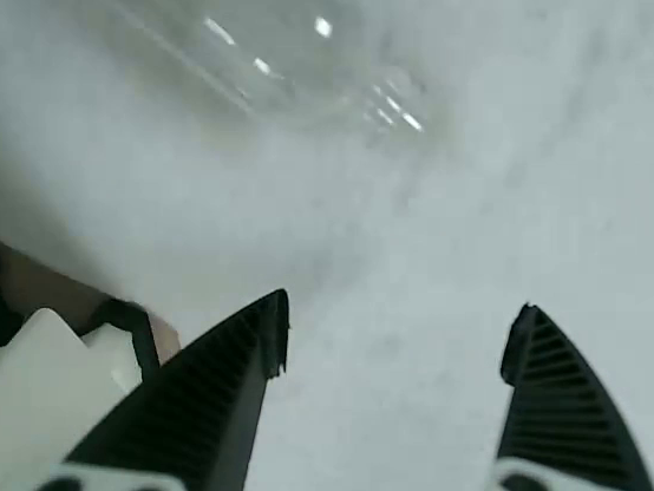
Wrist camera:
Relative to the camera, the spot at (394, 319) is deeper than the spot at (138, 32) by 0.036 m.
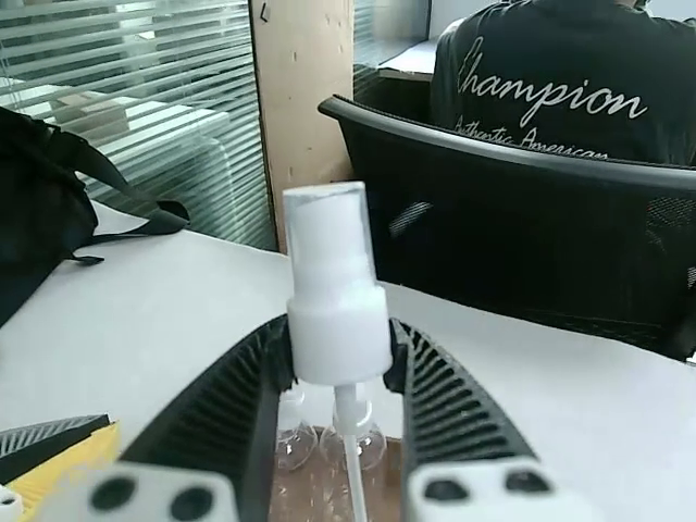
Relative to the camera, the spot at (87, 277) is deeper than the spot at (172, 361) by 0.120 m.
